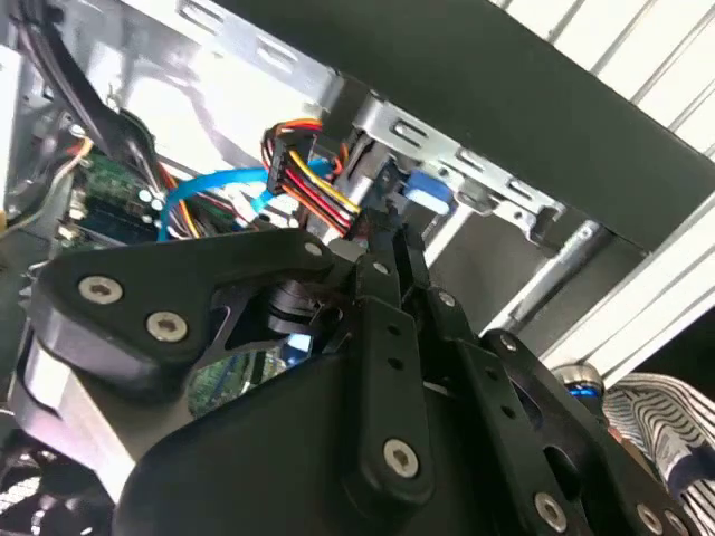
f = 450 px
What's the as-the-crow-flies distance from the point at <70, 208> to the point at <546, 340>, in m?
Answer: 0.310 meters
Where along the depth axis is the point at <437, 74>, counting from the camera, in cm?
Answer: 12.8 centimeters
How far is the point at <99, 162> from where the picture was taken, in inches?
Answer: 11.9 inches
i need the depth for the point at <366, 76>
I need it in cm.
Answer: 12.8 centimeters
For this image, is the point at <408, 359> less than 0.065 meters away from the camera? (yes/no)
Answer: no
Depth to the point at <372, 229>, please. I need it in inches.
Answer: 5.5 inches
